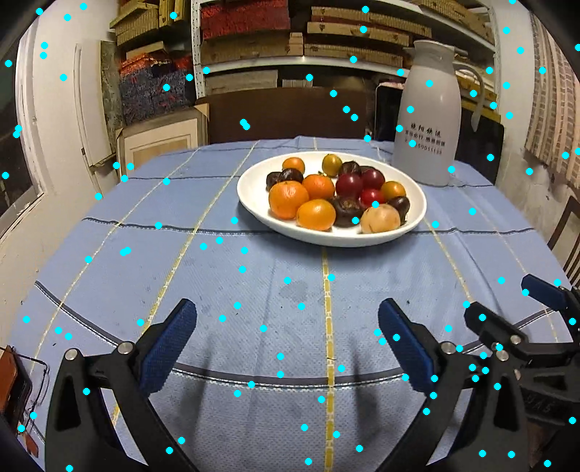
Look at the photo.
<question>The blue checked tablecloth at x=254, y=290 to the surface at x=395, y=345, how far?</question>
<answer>about 13.5 cm</answer>
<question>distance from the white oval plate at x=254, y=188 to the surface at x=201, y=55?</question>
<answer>about 109.7 cm</answer>
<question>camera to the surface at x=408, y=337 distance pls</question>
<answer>about 7.6 cm</answer>
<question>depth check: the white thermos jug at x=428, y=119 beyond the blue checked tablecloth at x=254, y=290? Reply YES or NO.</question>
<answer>YES</answer>
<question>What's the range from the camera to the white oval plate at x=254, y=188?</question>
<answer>about 31.1 cm</answer>
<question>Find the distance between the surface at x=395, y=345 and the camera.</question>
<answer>about 8.7 cm</answer>
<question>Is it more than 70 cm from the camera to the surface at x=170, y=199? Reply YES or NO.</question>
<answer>NO</answer>
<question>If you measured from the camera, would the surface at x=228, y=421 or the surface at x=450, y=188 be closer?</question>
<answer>the surface at x=228, y=421</answer>
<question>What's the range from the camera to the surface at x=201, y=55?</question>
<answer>about 80.9 cm</answer>
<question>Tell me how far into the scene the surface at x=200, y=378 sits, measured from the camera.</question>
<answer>about 13.1 cm</answer>
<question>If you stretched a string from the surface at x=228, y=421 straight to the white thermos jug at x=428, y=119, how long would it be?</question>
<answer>about 48.8 cm</answer>
